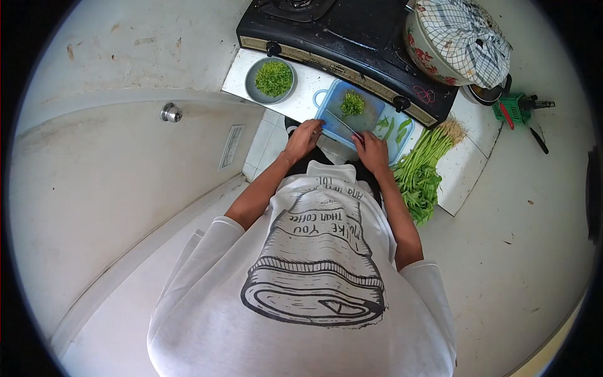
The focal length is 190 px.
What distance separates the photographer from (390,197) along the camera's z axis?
463 mm

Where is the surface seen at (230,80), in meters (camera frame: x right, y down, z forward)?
(-0.281, -0.431, 0.587)

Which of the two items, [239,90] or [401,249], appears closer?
[401,249]

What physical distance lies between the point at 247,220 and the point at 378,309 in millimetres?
299

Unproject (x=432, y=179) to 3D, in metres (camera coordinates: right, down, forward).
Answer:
(0.441, -0.055, 0.566)

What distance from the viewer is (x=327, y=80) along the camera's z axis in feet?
1.814

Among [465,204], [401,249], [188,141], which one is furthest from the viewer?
[188,141]

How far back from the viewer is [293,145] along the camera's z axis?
1.765 feet

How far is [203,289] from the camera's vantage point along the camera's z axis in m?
0.193

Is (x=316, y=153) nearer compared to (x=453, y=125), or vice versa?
(x=453, y=125)

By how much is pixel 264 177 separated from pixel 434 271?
439mm

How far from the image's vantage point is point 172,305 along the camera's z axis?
0.160 meters

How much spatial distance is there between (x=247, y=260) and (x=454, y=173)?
768 mm

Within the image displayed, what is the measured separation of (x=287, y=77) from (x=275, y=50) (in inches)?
4.13

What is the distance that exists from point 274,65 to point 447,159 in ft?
2.291

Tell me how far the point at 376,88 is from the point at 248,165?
130.9cm

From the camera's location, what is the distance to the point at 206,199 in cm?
113.6

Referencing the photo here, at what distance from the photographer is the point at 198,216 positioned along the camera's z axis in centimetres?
100.4

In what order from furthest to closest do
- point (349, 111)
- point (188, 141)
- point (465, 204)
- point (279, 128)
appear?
point (279, 128) → point (188, 141) → point (465, 204) → point (349, 111)

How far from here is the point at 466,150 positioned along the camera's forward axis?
553 mm

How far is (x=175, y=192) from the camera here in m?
0.802

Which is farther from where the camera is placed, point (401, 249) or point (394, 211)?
point (394, 211)

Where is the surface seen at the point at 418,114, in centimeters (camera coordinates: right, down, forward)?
(34.7, -24.9, 48.4)
